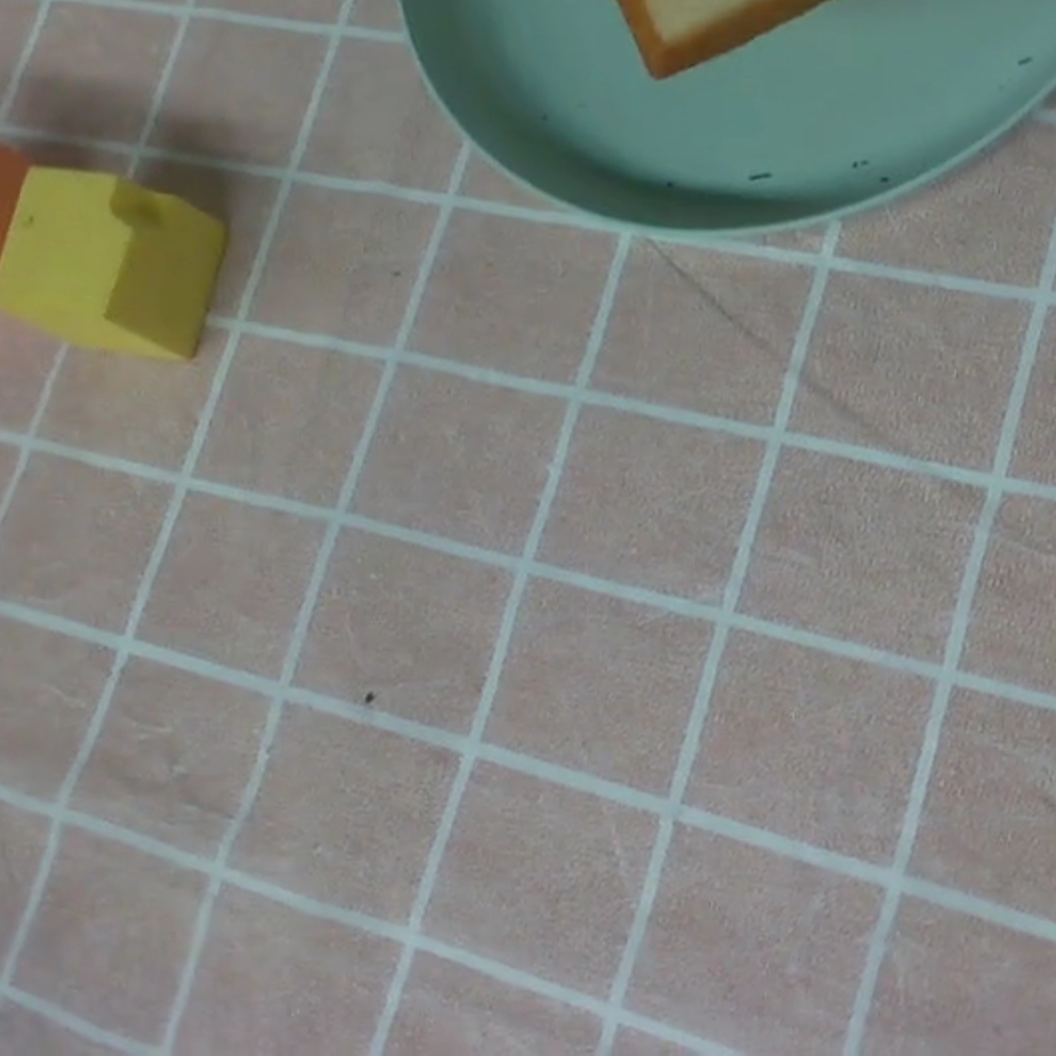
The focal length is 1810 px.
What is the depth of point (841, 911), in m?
0.350
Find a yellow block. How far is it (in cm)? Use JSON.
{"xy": [108, 270], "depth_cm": 42.0}
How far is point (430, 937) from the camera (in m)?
0.380
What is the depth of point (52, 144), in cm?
48.4
